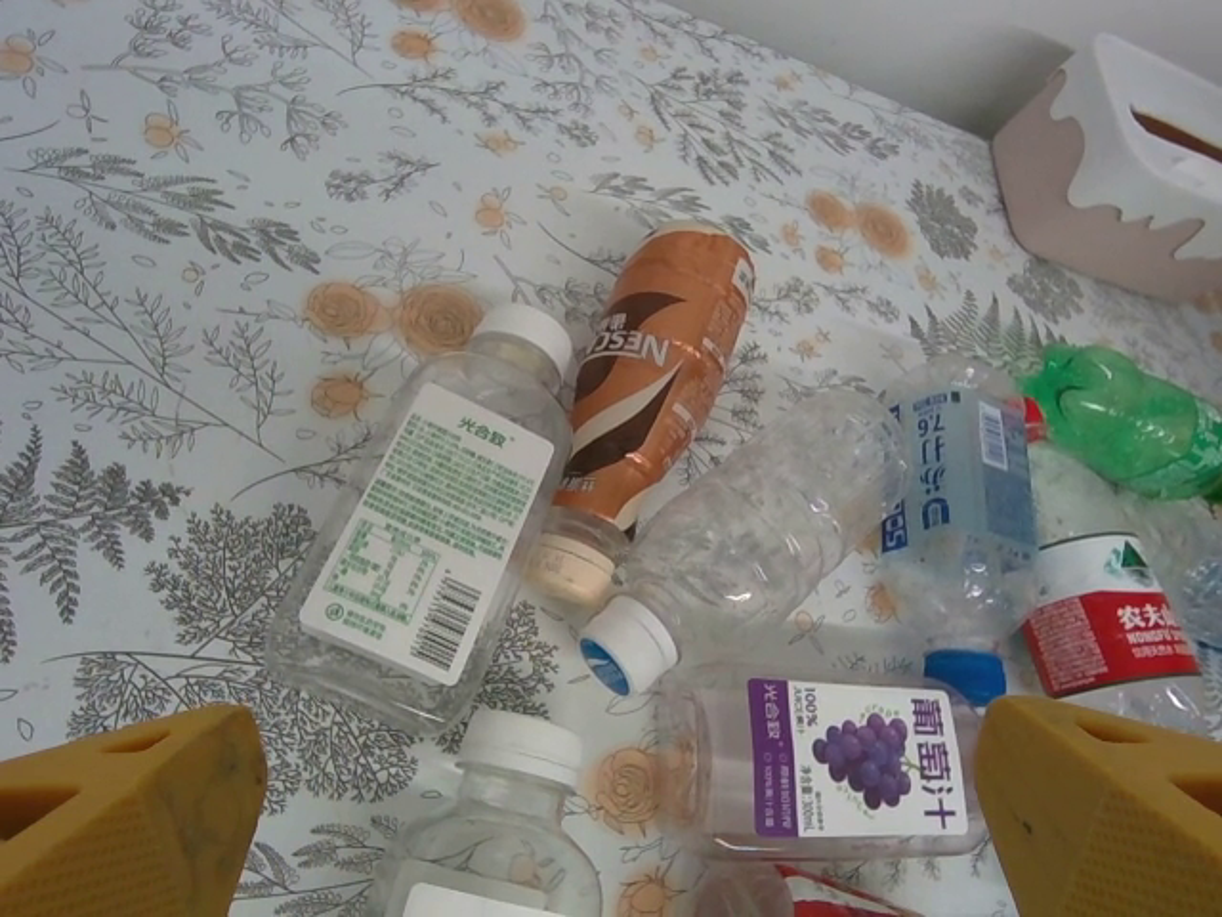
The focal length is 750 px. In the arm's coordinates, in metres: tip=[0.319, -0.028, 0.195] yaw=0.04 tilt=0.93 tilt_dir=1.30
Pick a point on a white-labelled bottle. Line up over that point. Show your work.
White-labelled bottle: pixel (388, 621)
Going straight down, the gripper lands at: (411, 779)
Error right in the image ≈ -0.016 m
Error up in the image ≈ 0.044 m
Image right, in the arm's axes = (cos(yaw), sin(yaw)) = (cos(0.04), sin(0.04)) = (0.999, 0.040)
Image up, in the arm's axes = (-sin(yaw), cos(yaw)) = (-0.040, 0.999)
Move = error right × image right + error up × image up = -0.016 × (0.999, 0.040) + 0.044 × (-0.040, 0.999) = (-0.018, 0.043) m
Target = tip + move = (0.319, -0.028) + (-0.018, 0.043) = (0.301, 0.015) m
Distance to move = √((-0.018)² + 0.043²) = 0.047 m
Already lined up (within 0.02 m)? 0.047 ≥ 0.02, so no
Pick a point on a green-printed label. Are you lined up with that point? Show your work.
Green-printed label: pixel (413, 572)
Going straight down, the gripper lands at: (411, 779)
Error right in the image ≈ -0.010 m
Error up in the image ≈ 0.060 m
Image right, in the arm's axes = (cos(yaw), sin(yaw)) = (cos(0.04), sin(0.04)) = (0.999, 0.040)
Image up, in the arm's axes = (-sin(yaw), cos(yaw)) = (-0.040, 0.999)
Move = error right × image right + error up × image up = -0.010 × (0.999, 0.040) + 0.060 × (-0.040, 0.999) = (-0.012, 0.060) m
Target = tip + move = (0.319, -0.028) + (-0.012, 0.060) = (0.307, 0.032) m
Distance to move = √((-0.012)² + 0.060²) = 0.061 m
Lined up (within 0.02 m)? 0.061 ≥ 0.02, so no
